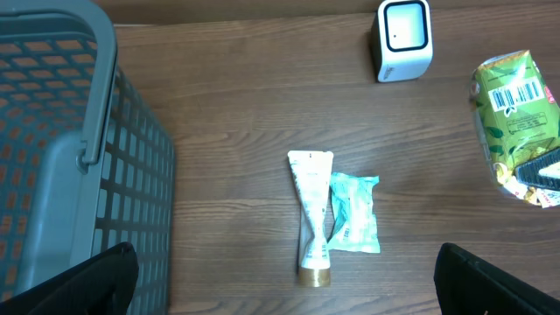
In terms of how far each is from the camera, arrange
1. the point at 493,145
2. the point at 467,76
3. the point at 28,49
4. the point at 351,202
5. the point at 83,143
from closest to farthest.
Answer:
the point at 83,143 → the point at 493,145 → the point at 28,49 → the point at 351,202 → the point at 467,76

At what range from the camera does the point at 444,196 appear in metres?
0.480

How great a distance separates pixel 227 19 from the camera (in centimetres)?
59.4

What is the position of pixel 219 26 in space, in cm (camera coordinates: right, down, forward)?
(-13.0, -27.6, 59.1)

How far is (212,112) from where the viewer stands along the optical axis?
0.541 meters

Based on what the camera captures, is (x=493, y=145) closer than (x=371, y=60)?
Yes

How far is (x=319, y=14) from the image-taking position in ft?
1.927

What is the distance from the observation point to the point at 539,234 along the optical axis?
1.499 feet

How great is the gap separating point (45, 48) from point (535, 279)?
29.33 inches

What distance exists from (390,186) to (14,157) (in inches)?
23.79

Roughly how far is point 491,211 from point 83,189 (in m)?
0.570

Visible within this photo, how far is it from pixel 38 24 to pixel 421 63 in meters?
0.534

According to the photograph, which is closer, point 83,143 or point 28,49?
point 83,143

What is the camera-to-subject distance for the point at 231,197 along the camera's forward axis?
49.6 cm

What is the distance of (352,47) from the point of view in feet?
1.851

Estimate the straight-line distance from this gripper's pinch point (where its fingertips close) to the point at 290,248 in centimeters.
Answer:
39.1

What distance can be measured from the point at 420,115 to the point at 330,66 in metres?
0.193

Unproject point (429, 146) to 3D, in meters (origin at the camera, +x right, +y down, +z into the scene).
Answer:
(0.263, -0.021, 0.504)

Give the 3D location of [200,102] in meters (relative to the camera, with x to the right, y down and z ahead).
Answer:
(-0.155, -0.107, 0.547)

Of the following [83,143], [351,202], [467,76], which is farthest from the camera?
[467,76]

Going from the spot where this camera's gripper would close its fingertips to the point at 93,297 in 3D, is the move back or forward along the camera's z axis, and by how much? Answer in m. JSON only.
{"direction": "back", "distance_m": 0.019}

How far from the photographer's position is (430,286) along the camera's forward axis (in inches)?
17.48

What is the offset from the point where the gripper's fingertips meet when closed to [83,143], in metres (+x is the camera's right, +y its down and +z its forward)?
(-0.167, -0.047, 0.144)

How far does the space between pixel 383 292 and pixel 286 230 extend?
0.180m

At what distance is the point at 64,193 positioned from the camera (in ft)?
1.618

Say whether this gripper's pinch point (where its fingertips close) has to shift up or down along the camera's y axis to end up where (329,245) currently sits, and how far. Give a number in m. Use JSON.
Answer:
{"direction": "down", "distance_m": 0.104}

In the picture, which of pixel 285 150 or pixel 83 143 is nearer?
pixel 83 143
